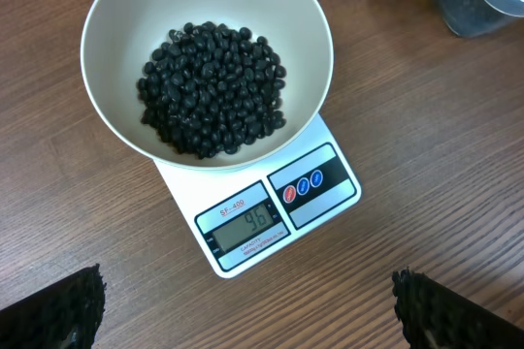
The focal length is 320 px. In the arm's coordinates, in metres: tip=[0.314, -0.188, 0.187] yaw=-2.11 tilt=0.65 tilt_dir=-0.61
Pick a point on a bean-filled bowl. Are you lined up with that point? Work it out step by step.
Bean-filled bowl: at (130, 25)
Where the gripper would land if it went straight down: (244, 252)
Gap right in the picture ≈ -0.093 m
Gap up in the picture ≈ 0.174 m
Picture right, in the arm's axes = (cos(yaw), sin(yaw)) = (cos(-2.11), sin(-2.11)) = (-0.513, -0.858)
Picture up, in the arm's axes = (-sin(yaw), cos(yaw)) = (0.858, -0.513)
Move = gap right × picture right + gap up × picture up = -0.093 × (-0.513, -0.858) + 0.174 × (0.858, -0.513) = (0.197, -0.009) m
Target = tip + move = (0.314, -0.188) + (0.197, -0.009) = (0.511, -0.197) m
Distance to move = √(0.197² + (-0.009)²) = 0.197 m
Lined up (within 0.02 m)? 0.197 ≥ 0.02, so no
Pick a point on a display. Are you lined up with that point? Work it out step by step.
Display: at (254, 221)
Where the gripper would land if it went straight down: (244, 252)
Gap right in the picture ≈ 0.008 m
Gap up in the picture ≈ 0.027 m
Picture right, in the arm's axes = (cos(yaw), sin(yaw)) = (cos(-2.11), sin(-2.11)) = (-0.513, -0.858)
Picture up, in the arm's axes = (-sin(yaw), cos(yaw)) = (0.858, -0.513)
Move = gap right × picture right + gap up × picture up = 0.008 × (-0.513, -0.858) + 0.027 × (0.858, -0.513) = (0.019, -0.021) m
Target = tip + move = (0.314, -0.188) + (0.019, -0.021) = (0.333, -0.209) m
Distance to move = √(0.019² + (-0.021)²) = 0.028 m
Lined up (within 0.02 m)? 0.028 ≥ 0.02, so no
